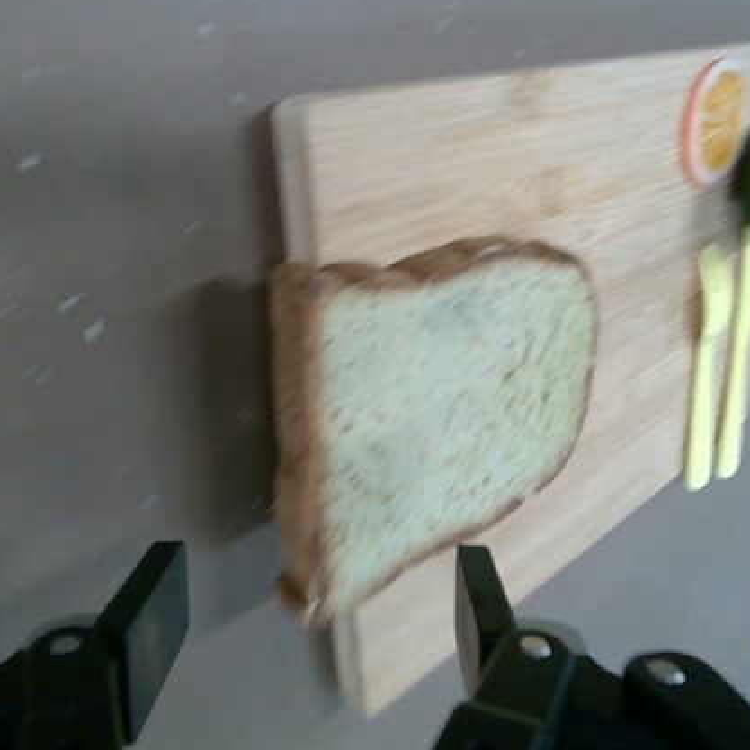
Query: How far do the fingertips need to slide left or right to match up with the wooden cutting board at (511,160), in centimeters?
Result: right by 6.2 centimetres
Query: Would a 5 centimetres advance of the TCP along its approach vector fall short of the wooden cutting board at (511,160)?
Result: yep
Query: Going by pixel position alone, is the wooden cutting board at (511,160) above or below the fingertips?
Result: above
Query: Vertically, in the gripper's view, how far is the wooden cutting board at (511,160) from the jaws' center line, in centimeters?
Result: up by 10.8 centimetres
